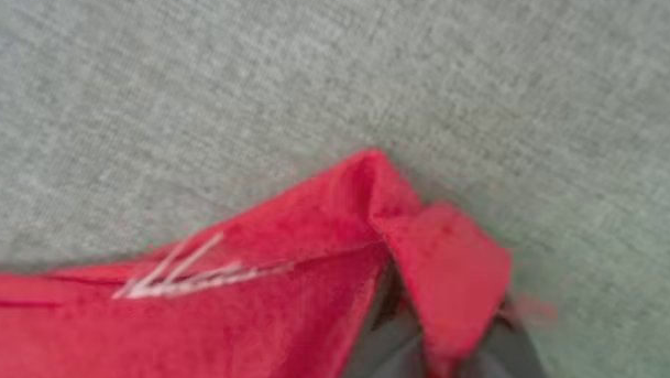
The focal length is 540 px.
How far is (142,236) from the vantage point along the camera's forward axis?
0.08m

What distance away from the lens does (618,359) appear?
73 mm

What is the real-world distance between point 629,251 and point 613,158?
0.01 m

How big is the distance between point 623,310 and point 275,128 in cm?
5.6

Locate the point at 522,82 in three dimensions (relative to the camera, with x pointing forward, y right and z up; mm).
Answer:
(71, 25, 15)

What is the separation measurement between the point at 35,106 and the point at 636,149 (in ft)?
0.27

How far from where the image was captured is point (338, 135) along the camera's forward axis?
0.07m

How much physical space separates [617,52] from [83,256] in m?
0.08

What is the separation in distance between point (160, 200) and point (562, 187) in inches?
2.18

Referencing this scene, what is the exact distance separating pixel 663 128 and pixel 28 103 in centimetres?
8.6

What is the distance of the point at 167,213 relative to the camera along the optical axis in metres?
0.08

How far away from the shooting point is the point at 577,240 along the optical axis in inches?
2.83

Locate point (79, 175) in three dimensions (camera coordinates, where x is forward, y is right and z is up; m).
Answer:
(0.079, -0.034, 0.002)

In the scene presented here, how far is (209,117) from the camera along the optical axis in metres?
0.08

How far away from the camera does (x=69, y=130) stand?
7.8cm

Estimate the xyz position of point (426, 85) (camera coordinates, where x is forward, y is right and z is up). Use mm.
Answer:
(72, 12, 14)

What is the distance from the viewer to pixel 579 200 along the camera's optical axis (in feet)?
0.23

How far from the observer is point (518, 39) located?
0.230 ft
